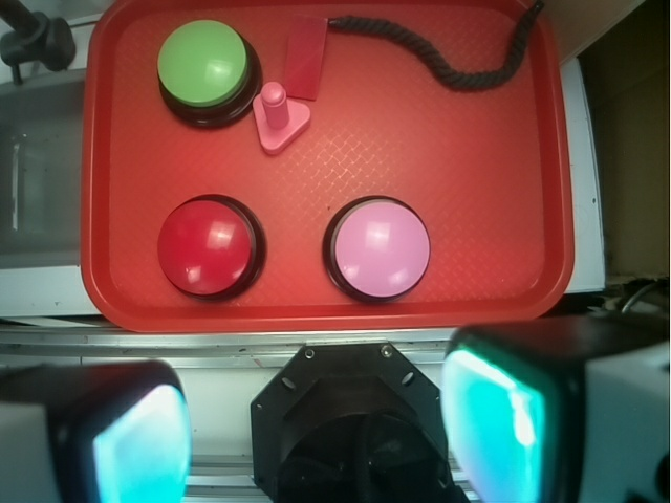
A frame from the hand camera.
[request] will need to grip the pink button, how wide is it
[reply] The pink button: about 7.3 cm.
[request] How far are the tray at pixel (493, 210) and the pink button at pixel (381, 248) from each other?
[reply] Approximately 11.6 cm.
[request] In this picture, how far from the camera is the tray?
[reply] It's 29.4 cm away.
